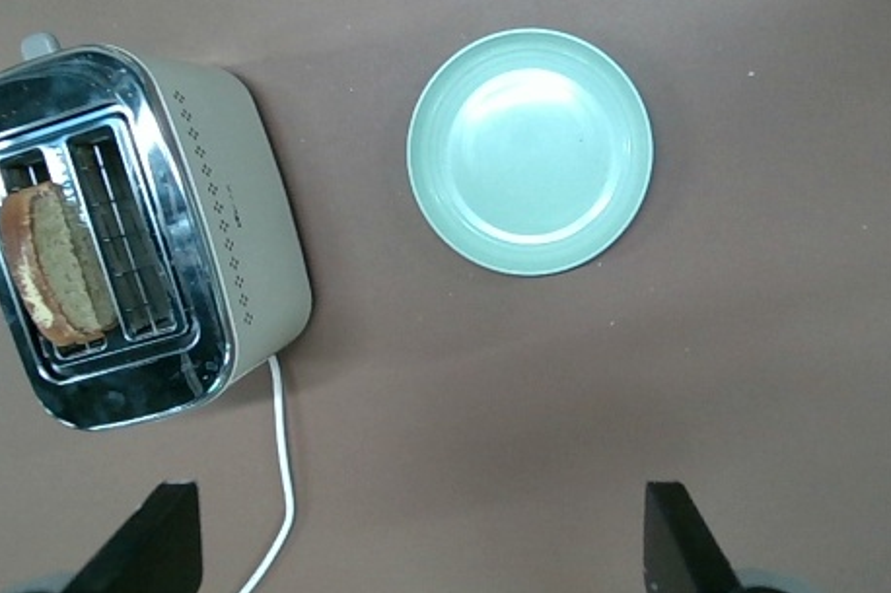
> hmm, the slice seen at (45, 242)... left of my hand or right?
Left, no doubt.
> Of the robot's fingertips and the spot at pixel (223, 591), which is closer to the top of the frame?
The robot's fingertips are closer to the top edge than the spot at pixel (223, 591).
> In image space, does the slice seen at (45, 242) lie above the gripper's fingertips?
Yes.
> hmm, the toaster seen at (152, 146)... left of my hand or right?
Left, no doubt.
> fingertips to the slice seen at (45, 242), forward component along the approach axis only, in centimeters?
Around 29.8 centimeters to go.
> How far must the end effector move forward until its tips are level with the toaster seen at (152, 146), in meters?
The toaster seen at (152, 146): 0.322 meters.
